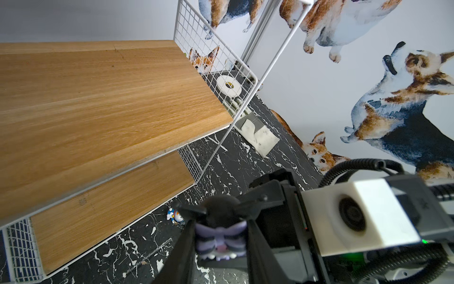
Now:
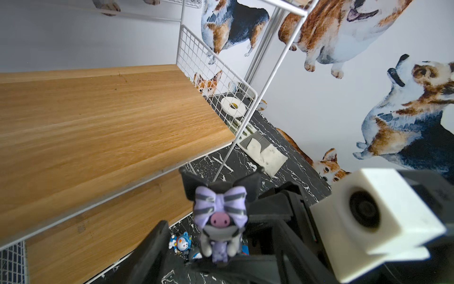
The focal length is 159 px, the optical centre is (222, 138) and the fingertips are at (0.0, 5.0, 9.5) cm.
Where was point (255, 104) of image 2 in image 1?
[255, 88]
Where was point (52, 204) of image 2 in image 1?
[64, 180]
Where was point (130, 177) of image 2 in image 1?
[135, 156]
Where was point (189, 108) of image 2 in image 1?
[188, 89]
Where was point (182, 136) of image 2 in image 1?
[182, 117]
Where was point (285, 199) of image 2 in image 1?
[278, 186]
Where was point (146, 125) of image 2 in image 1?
[147, 106]
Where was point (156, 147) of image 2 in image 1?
[158, 128]
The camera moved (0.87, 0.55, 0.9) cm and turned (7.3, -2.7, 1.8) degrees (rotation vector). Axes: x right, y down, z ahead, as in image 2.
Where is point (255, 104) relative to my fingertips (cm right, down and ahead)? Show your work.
Match in image 1: (255, 88)
Lens distortion: small
With the camera's turn undone = (255, 88) rotated by (-7.3, 2.7, -1.8) degrees = (260, 108)
Parallax in x = 260 - 255 = 5 px, too small to triangulate
Depth ≈ 20.1 cm
Right of the camera ≈ 4.2 cm
Down from the camera ≈ -4.0 cm
From the fingertips = (right, down, depth) - fingertips = (4.2, -4.0, 20.1) - (0.0, 5.0, 9.5) = (4.2, -9.0, 10.6) cm
Is that point where the fingertips would close? no
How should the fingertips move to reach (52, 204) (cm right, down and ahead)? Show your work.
Match in image 1: (64, 180)
Lens distortion: small
With the camera's turn undone = (64, 180) rotated by (-7.3, 2.7, -1.8) degrees = (73, 205)
Parallax in x = 73 - 52 = 21 px
Pixels from centre = 73 - 222 = -149 px
Depth = (focal length · move right - pixels from centre · move ahead) / parallax = (159 · 0.87 - (-149) · 0.9) / 21 = (138.33 - (-134.1)) / 21 = 272.43 / 21 = 13.0 cm
Right of the camera ≈ -13.9 cm
Down from the camera ≈ 5.1 cm
From the fingertips = (right, down, depth) - fingertips = (-13.9, 5.1, 13.0) - (0.0, 5.0, 9.5) = (-13.9, 0.1, 3.5) cm
Is that point where the fingertips would close? no
